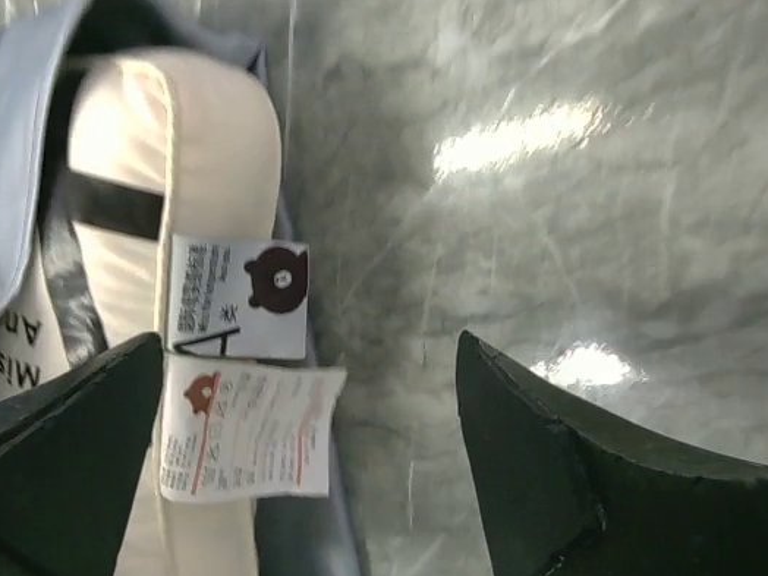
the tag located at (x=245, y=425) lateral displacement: left by 2.2 centimetres
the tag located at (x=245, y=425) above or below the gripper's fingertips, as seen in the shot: below
